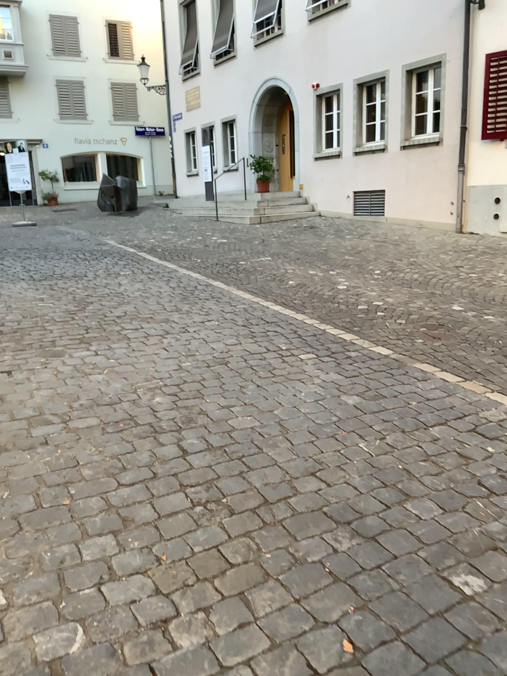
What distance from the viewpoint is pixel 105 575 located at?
1885 millimetres

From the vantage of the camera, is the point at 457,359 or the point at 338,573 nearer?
the point at 338,573

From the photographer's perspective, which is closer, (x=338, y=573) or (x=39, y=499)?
(x=338, y=573)

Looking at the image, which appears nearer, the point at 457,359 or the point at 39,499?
the point at 39,499

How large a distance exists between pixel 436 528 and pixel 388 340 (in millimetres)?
2613

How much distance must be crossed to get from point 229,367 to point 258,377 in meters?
0.28

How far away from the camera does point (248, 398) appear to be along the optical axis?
11.2 ft

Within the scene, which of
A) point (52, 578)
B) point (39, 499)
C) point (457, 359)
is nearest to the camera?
point (52, 578)

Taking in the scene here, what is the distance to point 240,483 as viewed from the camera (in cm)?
248

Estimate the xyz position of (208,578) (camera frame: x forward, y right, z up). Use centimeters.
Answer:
(190, -15, -83)

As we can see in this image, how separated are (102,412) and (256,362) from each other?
131 centimetres

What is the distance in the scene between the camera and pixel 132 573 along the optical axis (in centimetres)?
191

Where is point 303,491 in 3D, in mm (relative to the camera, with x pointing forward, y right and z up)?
(2445, 222, -694)

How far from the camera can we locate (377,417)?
3248 mm

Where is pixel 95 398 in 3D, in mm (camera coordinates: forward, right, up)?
(3293, -916, -397)

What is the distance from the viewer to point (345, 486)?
8.22 ft

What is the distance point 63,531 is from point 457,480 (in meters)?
1.72

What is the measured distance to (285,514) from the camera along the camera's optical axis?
2.27m

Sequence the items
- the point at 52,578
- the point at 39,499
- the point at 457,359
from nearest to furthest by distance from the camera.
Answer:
the point at 52,578 → the point at 39,499 → the point at 457,359

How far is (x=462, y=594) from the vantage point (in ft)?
6.14

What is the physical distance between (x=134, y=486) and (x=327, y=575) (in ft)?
3.02

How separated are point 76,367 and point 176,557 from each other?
2095 millimetres

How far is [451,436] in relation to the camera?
10.0 ft
